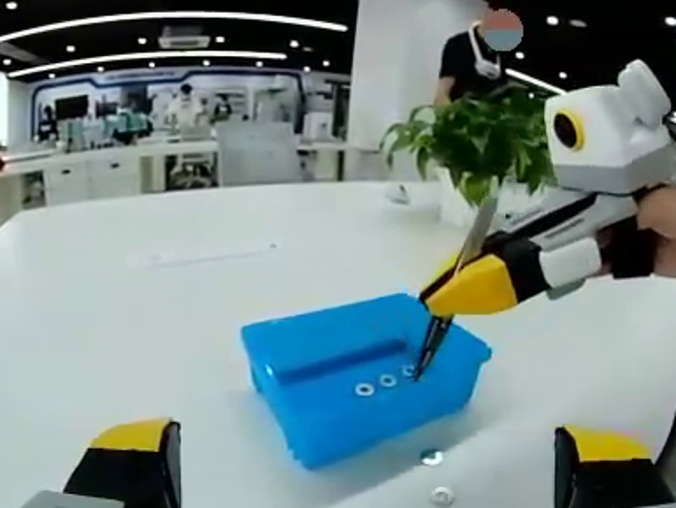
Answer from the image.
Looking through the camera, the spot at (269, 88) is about 491.6 cm away.
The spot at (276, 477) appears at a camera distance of 21.2 cm.
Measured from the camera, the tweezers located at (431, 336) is 20.8 cm away.
